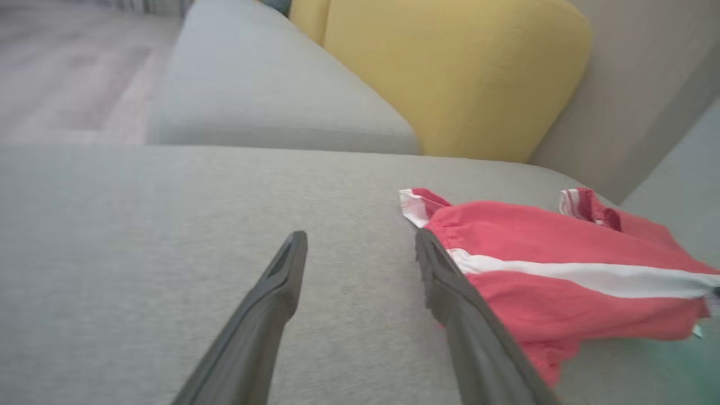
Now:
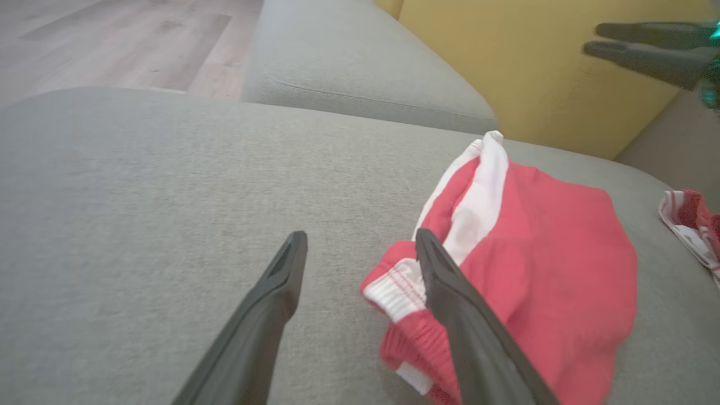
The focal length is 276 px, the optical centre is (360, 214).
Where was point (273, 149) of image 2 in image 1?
[148, 201]
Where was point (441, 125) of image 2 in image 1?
[362, 146]
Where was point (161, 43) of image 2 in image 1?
[71, 82]
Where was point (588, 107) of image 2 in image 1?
[494, 117]
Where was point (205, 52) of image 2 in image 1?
[122, 88]
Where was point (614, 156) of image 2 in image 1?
[527, 158]
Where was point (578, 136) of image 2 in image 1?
[491, 143]
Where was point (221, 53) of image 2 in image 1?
[141, 87]
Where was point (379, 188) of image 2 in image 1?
[268, 229]
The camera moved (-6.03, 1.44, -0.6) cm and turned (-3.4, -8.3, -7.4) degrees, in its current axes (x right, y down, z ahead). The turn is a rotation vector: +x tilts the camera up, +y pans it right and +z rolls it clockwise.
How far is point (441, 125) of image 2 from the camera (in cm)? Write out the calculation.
In image 1: (362, 146)
Lens distortion: small
Corrected for the turn = (362, 146) rotated by (3.4, 8.3, 7.4) degrees = (413, 131)
Shift in x = 413 - 441 = -28 px
Pixels from centre = 413 - 360 = 53 px
Depth = (focal length × move right - pixels from centre × move ahead) / shift = (276 × (-6.03) - 53 × (-0.6)) / (-28) = (-1664.28 - (-31.8)) / (-28) = -1632.48 / (-28) = 58.3 cm
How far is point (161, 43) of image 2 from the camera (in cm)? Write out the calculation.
In image 1: (71, 82)
Lens distortion: too large to triangulate
Depth ≈ 126.3 cm
